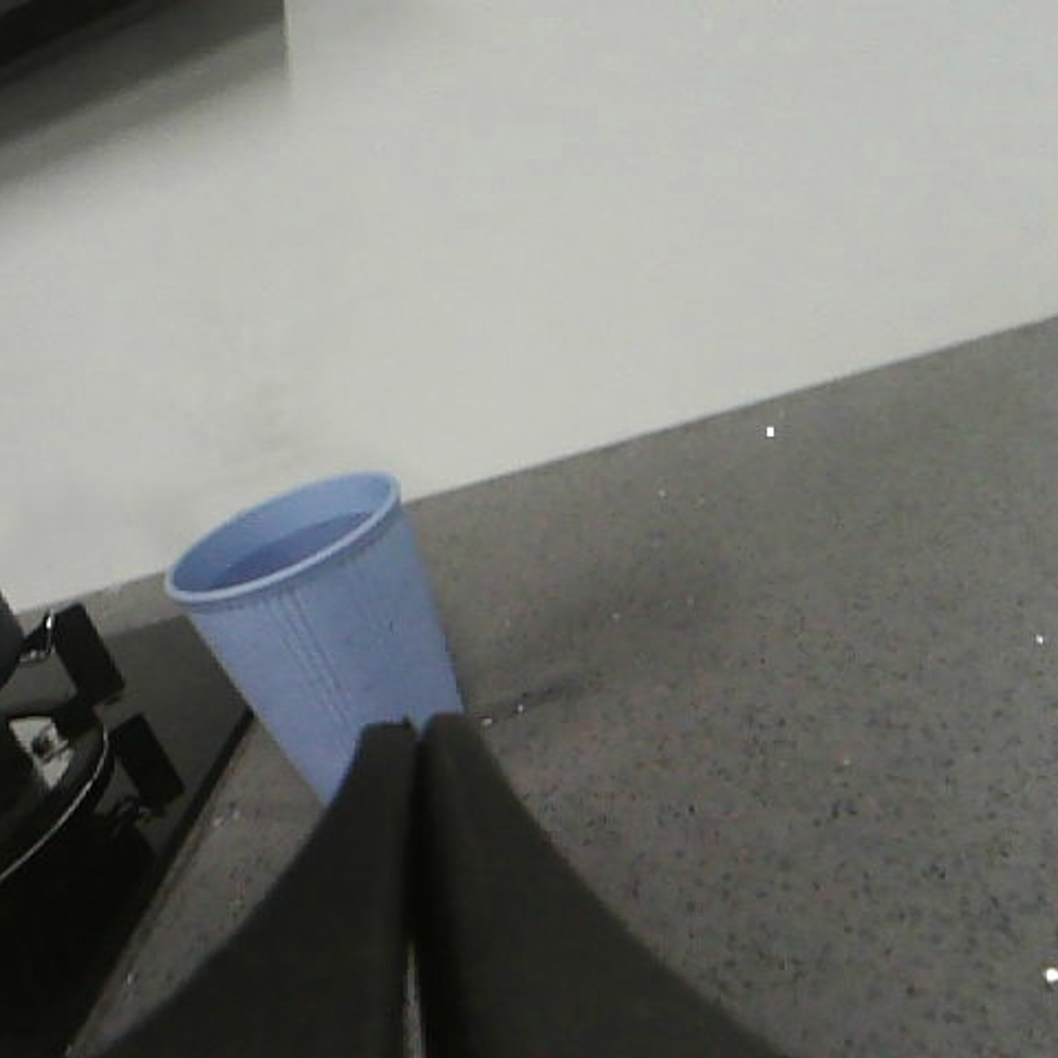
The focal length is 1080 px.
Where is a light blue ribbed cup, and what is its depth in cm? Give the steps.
Position in the image: (322, 631)
Edges: (236, 689), (419, 562)
Apparent size = sqrt((419 - 236)^2 + (689 - 562)^2) = 223 px
Physical size ≈ 7.0 cm
Depth = focal length * physical size / apparent size = 1080 * 7.0 / 223 = 33.9 cm
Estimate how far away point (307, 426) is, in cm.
65.8
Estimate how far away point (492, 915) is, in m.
0.072
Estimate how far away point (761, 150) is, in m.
0.559
